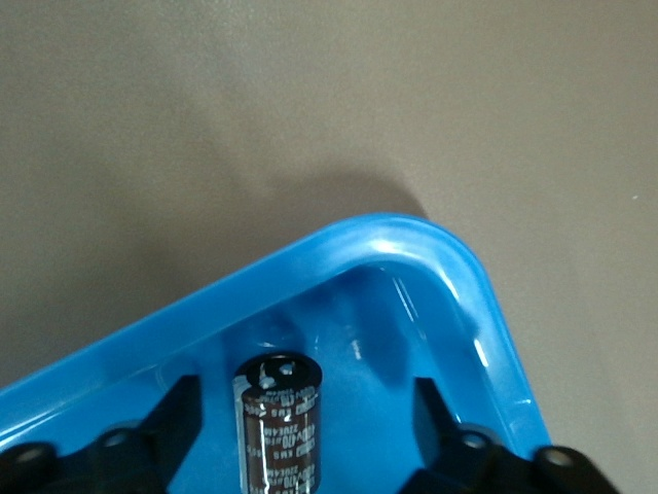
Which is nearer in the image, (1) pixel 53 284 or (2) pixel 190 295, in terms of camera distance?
(2) pixel 190 295

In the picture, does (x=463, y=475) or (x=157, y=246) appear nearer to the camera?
(x=463, y=475)

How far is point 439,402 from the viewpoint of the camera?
131 mm

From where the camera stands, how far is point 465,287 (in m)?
0.12

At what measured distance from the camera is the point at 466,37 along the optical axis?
0.13 m

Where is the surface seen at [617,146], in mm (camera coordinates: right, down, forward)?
(102, -38, 142)

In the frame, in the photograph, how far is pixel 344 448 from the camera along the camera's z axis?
0.541 ft

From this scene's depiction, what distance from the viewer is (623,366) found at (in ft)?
0.56

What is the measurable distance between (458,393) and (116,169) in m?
0.15

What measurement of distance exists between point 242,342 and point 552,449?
0.334 ft

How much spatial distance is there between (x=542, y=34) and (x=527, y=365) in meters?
0.12

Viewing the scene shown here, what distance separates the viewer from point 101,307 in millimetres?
140

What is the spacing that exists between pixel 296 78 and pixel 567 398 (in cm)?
17.0

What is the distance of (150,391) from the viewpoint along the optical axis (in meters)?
0.15

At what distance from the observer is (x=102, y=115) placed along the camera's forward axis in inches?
4.85

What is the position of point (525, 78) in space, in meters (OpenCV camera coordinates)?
(0.065, -0.058, 0.132)

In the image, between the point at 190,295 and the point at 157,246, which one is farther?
the point at 157,246

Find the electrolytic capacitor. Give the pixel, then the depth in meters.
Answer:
(279, 417), 0.126 meters
